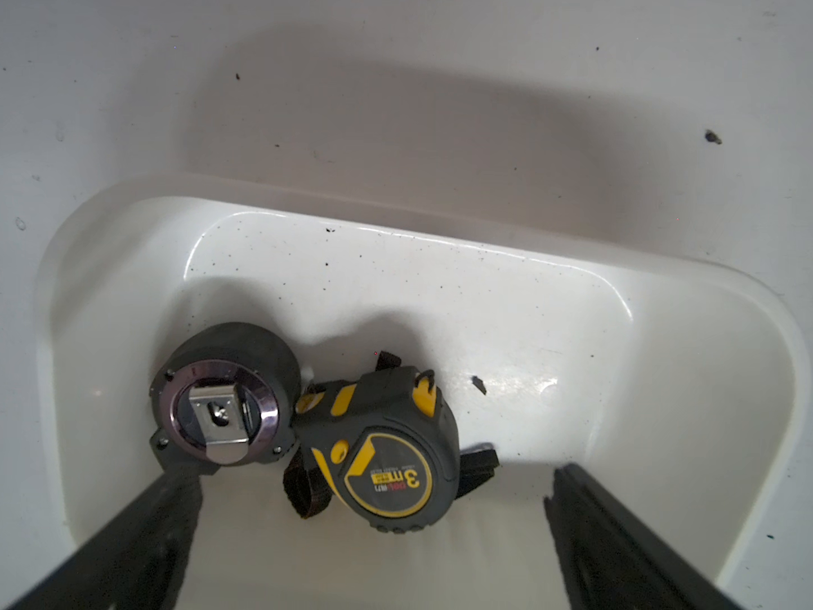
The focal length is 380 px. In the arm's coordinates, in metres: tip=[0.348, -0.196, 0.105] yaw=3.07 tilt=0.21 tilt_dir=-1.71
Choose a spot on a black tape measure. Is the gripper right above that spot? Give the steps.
Black tape measure: at (376, 428)
Going straight down, the gripper lands at: (373, 328)
Gap right in the picture ≈ 0.001 m
Gap up in the picture ≈ -0.021 m
Picture right, in the arm's axes = (cos(yaw), sin(yaw)) = (cos(3.07), sin(3.07)) = (-0.997, 0.072)
Picture up, in the arm's axes = (-sin(yaw), cos(yaw)) = (-0.072, -0.997)
Move = gap right × picture right + gap up × picture up = 0.001 × (-0.997, 0.072) + (-0.021) × (-0.072, -0.997) = (0.001, 0.021) m
New position = tip + move = (0.348, -0.196) + (0.001, 0.021) = (0.349, -0.175) m
Length of the move = √(0.001² + 0.021²) = 0.021 m
Lined up (within 0.02 m)? 0.021 ≥ 0.02, so no
